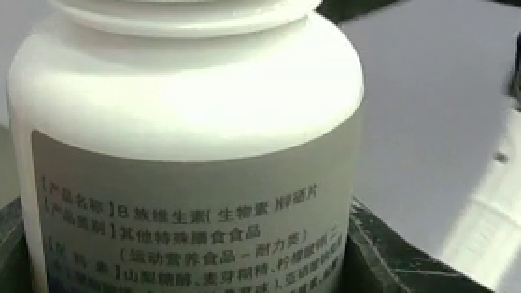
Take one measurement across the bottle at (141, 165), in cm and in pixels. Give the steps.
Physical size ≈ 4.6 cm
Endpoints: (17, 165), (353, 165)
Apparent size = 353 − 17 = 336 px
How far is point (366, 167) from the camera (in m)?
0.845
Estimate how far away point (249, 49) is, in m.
0.090
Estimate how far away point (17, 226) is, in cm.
11.7
